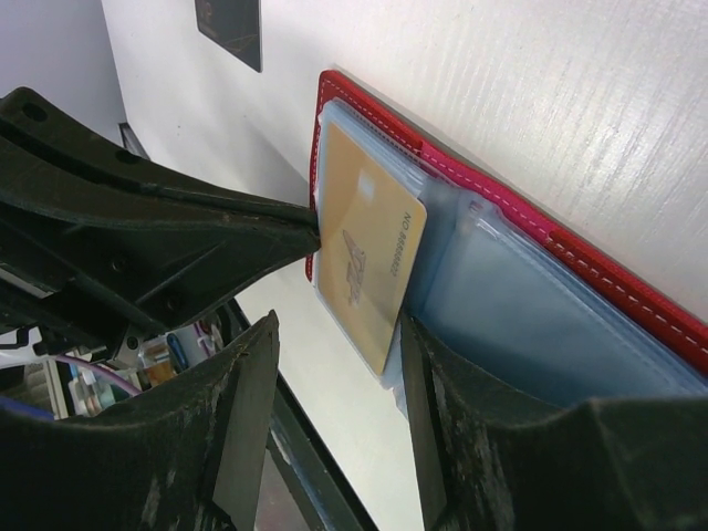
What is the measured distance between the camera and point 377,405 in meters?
0.206

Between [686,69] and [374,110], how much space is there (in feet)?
0.271

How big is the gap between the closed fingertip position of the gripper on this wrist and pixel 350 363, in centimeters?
7.4

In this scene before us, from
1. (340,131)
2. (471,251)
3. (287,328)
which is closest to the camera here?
(471,251)

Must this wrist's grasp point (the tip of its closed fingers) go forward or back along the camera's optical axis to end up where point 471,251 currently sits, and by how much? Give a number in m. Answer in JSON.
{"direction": "back", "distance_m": 0.033}

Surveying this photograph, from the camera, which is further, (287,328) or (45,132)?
(287,328)

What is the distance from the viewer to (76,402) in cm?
206.8

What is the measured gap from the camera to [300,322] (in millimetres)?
258

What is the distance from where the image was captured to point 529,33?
0.092 m

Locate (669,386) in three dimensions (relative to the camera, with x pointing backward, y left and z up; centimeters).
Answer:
(-8.3, -6.1, -2.3)

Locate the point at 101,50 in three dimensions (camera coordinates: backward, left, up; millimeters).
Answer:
(-541, 323, 275)

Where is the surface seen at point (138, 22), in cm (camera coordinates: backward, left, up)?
(-36.5, 18.5, 20.9)

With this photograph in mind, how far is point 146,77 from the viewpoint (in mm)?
399

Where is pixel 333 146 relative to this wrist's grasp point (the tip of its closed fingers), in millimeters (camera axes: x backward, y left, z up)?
(0, 2, 61)

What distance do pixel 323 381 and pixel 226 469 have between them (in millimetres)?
171

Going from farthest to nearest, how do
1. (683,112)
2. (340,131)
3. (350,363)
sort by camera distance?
(350,363) → (340,131) → (683,112)

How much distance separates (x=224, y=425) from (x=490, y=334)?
72 millimetres

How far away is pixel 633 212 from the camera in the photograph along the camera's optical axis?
8.6 centimetres

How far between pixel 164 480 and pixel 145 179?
13.6 centimetres

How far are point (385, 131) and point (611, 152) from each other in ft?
0.219

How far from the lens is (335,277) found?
0.587ft

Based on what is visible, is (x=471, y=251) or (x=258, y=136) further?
(x=258, y=136)

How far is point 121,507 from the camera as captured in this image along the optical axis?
0.182ft

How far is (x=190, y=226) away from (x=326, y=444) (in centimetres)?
18.7

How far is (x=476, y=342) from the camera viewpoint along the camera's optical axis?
0.124 m

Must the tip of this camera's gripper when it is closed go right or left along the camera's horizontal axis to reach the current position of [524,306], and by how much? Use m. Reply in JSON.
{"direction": "right", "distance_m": 0.048}

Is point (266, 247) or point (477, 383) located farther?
point (266, 247)
